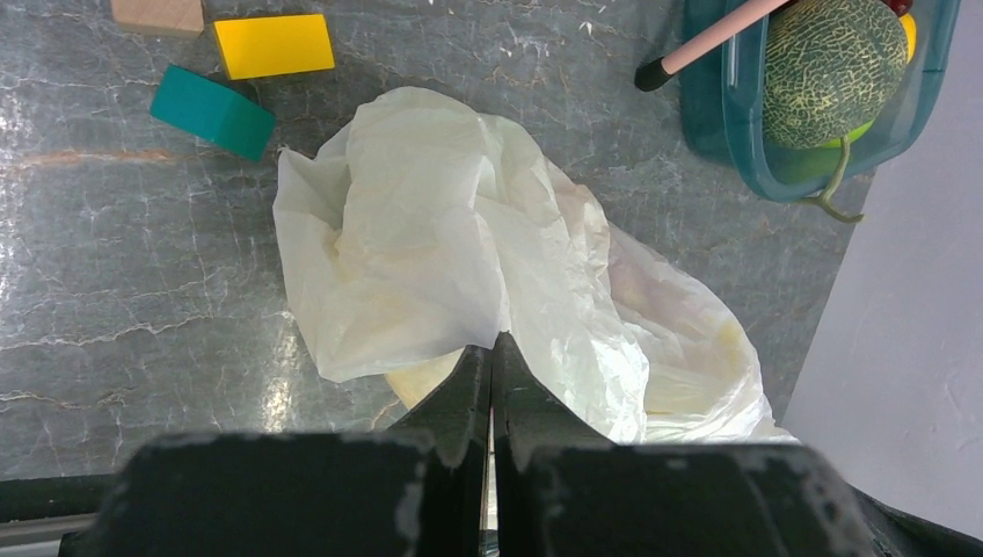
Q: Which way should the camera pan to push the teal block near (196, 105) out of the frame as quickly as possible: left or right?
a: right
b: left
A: a
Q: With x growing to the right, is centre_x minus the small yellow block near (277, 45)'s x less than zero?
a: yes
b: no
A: b
